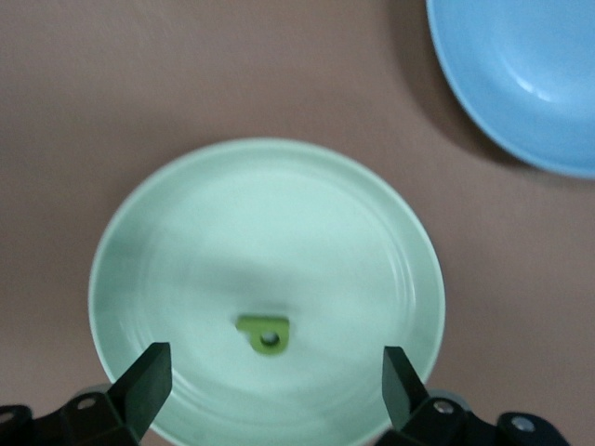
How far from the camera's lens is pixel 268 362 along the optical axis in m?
0.227

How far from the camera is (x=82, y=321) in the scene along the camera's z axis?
0.226 meters

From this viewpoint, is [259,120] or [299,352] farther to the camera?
[299,352]

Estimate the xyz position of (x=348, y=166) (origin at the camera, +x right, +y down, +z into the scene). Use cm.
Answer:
(2.6, -3.2, 19.4)

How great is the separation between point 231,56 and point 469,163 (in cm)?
14.7

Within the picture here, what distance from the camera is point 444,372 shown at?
9.40 inches

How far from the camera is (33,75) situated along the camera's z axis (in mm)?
193

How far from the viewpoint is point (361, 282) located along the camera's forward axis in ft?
0.710

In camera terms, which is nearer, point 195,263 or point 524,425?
point 524,425

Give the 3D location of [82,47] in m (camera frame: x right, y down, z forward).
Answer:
(-0.116, -0.096, 0.191)

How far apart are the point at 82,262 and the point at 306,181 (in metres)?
0.145

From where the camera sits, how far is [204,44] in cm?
19.1

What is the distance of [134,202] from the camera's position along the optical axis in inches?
7.52

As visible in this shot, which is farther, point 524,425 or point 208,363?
point 208,363

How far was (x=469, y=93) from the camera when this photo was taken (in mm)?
181

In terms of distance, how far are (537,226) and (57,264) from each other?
293 millimetres

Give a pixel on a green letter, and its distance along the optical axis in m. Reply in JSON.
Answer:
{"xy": [265, 333], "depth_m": 0.222}

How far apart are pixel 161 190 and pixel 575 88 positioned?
22.8cm
